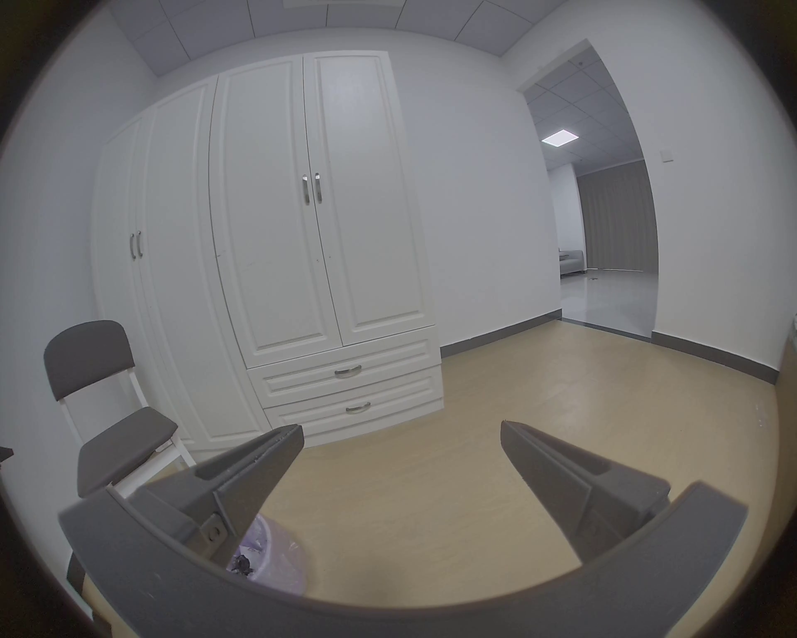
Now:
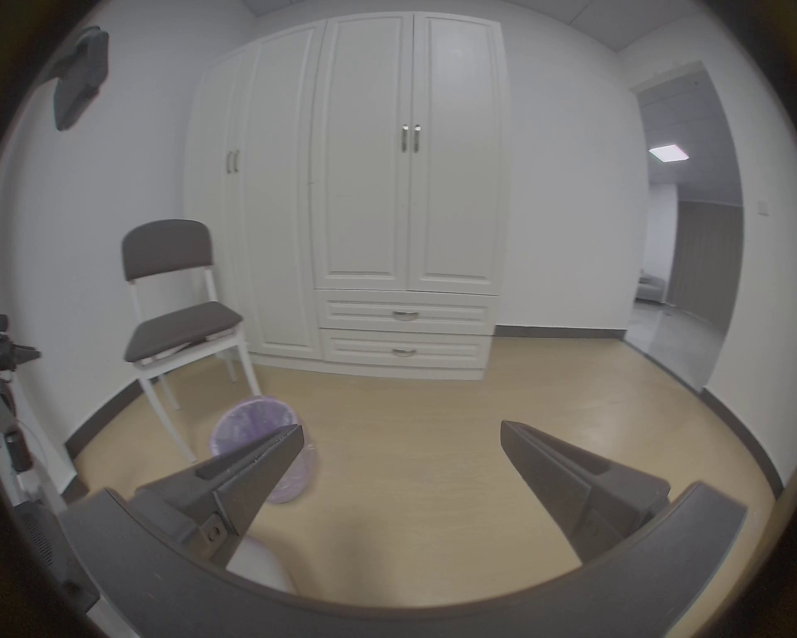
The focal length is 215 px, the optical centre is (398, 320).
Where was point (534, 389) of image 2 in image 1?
[498, 398]
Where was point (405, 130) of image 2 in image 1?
[305, 181]
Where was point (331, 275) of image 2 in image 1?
[259, 350]
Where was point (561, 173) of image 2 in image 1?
[464, 189]
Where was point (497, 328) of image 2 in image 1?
[442, 350]
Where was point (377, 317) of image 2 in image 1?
[320, 381]
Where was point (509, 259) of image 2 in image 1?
[435, 282]
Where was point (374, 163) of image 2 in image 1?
[279, 222]
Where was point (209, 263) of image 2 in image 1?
[132, 364]
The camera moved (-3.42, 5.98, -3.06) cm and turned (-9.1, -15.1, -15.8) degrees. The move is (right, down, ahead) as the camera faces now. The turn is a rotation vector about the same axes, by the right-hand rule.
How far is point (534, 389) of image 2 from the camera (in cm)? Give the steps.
Same point in image 1: (498, 398)
Lens distortion: too large to triangulate
Estimated depth ≈ 94.4 cm
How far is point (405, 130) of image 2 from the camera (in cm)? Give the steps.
Same point in image 1: (305, 181)
Lens distortion: too large to triangulate
Estimated depth ≈ 64.4 cm
